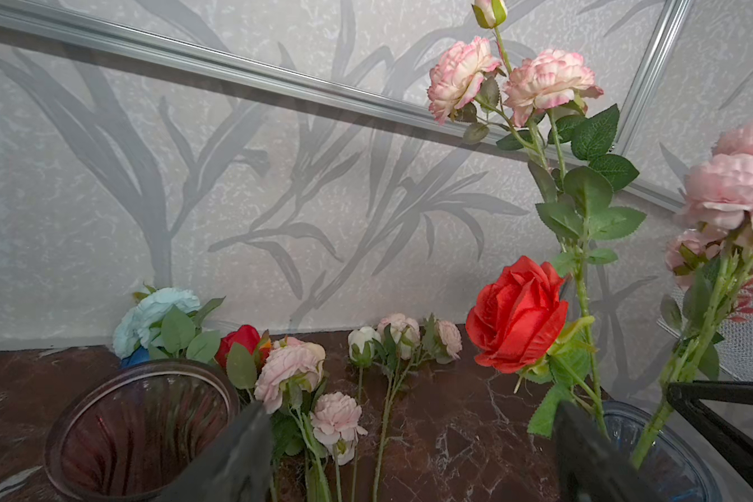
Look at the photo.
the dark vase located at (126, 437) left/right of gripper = left
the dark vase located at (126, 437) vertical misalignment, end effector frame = 158 millimetres down
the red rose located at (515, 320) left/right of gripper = right
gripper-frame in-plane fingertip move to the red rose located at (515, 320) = 70 millimetres right, 82 millimetres down
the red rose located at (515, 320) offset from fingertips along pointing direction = 125 millimetres
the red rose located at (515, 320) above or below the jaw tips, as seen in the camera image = above
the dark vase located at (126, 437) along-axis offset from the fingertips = 105 millimetres
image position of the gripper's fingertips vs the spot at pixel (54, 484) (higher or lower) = higher
